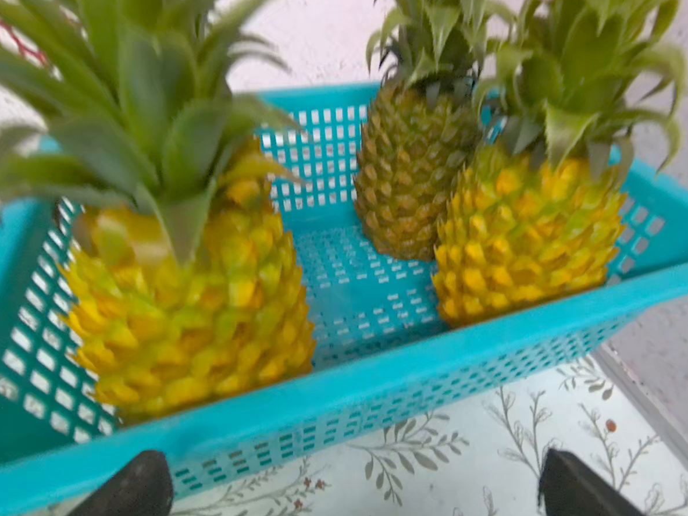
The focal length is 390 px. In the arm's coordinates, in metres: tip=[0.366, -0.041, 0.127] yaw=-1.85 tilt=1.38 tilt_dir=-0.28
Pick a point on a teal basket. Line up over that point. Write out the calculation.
Teal basket: at (348, 395)
Going straight down, the gripper lands: below the picture
Error right in the picture ≈ -0.004 m
Error up in the picture ≈ 0.027 m
Picture right, in the arm's axes = (cos(yaw), sin(yaw)) = (cos(-1.85), sin(-1.85)) = (-0.276, -0.961)
Picture up, in the arm's axes = (-sin(yaw), cos(yaw)) = (0.961, -0.276)
Move = error right × picture right + error up × picture up = -0.004 × (-0.276, -0.961) + 0.027 × (0.961, -0.276) = (0.027, -0.004) m
New position = tip + move = (0.366, -0.041) + (0.027, -0.004) = (0.393, -0.045) m
Length of the move = √(0.027² + (-0.004)²) = 0.027 m
Lined up already (within 0.02 m)? 0.027 ≥ 0.02, so no
